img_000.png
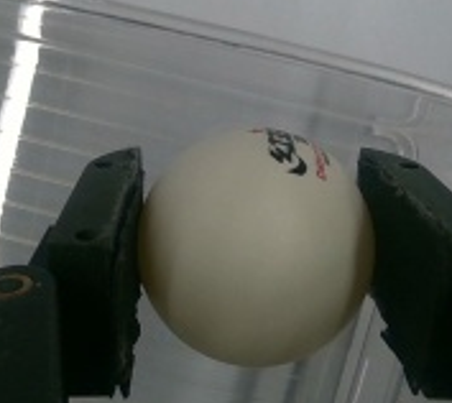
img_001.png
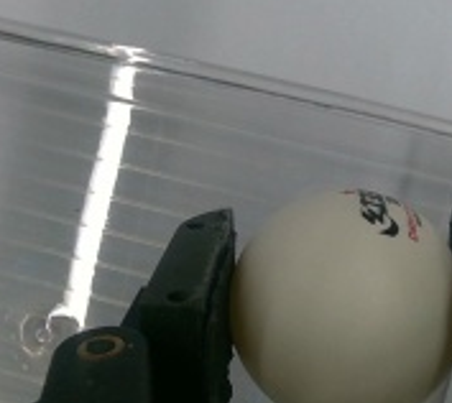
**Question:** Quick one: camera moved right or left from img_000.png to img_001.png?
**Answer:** left

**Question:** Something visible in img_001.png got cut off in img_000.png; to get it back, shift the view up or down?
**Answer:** up

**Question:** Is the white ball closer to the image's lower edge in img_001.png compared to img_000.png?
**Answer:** yes

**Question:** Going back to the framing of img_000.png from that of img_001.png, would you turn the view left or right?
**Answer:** right

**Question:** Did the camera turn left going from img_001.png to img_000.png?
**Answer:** no

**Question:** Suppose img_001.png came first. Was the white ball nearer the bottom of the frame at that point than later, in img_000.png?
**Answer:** yes

